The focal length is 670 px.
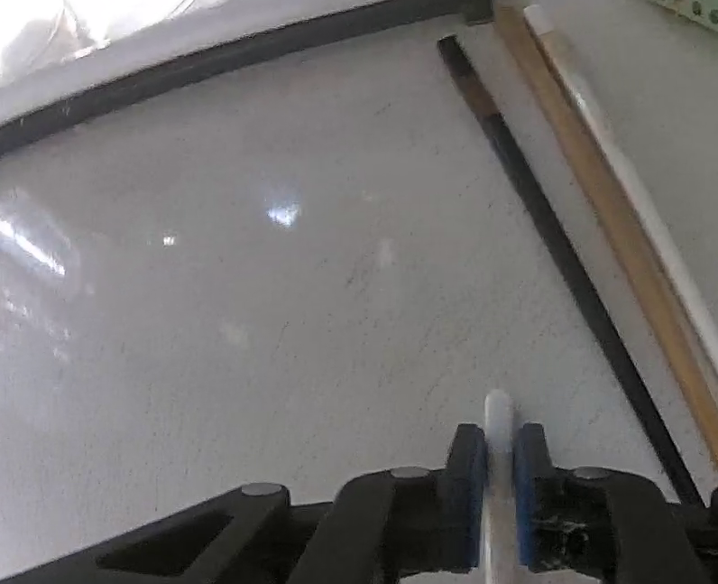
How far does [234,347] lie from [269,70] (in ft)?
0.339

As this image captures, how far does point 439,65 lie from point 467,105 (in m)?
0.021

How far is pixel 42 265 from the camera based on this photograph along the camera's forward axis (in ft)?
0.760

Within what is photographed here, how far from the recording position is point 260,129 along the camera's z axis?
9.03 inches

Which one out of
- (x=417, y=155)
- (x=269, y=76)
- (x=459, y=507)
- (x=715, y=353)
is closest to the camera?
(x=459, y=507)

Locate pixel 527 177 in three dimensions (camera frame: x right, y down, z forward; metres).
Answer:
(0.050, -0.035, 0.198)

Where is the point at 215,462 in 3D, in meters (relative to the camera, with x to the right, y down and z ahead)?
(-0.043, 0.049, 0.190)

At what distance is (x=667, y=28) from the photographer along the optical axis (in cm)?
21.1

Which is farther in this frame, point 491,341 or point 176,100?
point 176,100

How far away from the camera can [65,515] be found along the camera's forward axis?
195 millimetres

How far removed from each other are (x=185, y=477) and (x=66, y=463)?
4.6 centimetres

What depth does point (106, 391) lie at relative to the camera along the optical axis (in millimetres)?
207

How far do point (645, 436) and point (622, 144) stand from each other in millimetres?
92

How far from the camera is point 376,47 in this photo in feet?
0.763

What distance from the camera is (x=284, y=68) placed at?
23.7 centimetres

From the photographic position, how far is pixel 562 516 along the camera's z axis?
95 millimetres

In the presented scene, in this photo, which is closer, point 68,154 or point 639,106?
point 639,106

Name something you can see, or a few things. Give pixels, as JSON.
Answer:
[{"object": "slim white chopstick", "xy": [499, 513]}]
